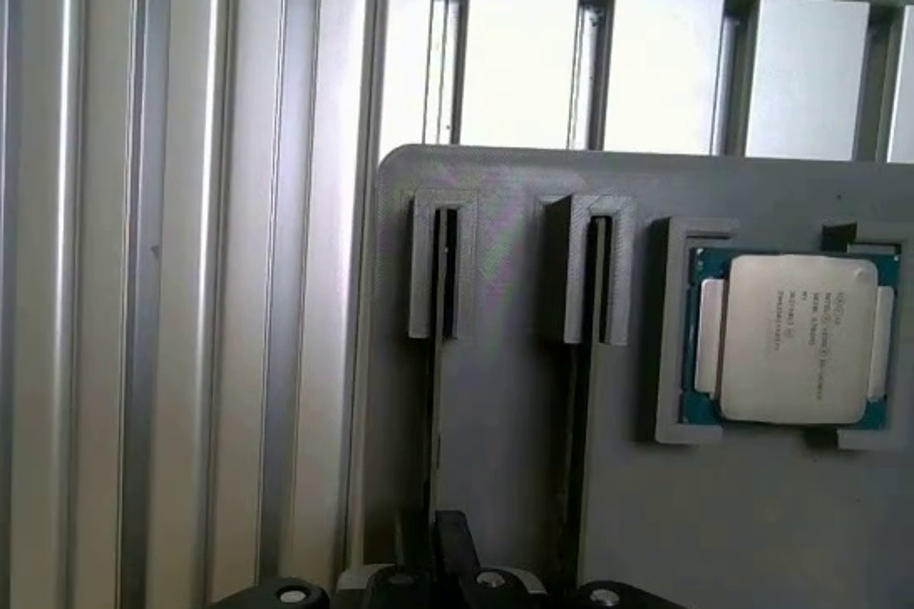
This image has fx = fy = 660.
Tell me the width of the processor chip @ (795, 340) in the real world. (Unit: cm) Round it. 4 cm
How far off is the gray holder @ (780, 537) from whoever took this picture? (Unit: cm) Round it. 18 cm
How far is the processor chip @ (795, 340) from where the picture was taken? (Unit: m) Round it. 0.16 m
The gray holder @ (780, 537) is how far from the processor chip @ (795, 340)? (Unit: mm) 58 mm
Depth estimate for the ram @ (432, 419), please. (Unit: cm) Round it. 17 cm
